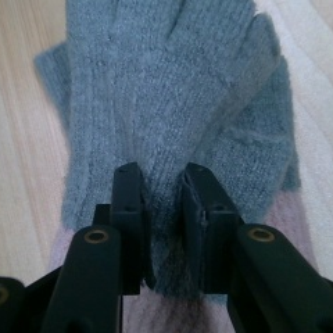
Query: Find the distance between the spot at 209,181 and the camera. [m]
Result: About 0.087 metres
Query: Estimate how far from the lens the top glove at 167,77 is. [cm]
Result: About 8.8 centimetres
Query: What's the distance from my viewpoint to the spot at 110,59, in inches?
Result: About 3.6 inches
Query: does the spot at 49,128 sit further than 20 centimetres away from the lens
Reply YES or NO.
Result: NO
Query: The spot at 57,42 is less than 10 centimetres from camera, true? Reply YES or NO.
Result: NO
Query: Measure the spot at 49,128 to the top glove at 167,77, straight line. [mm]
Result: About 87 millimetres
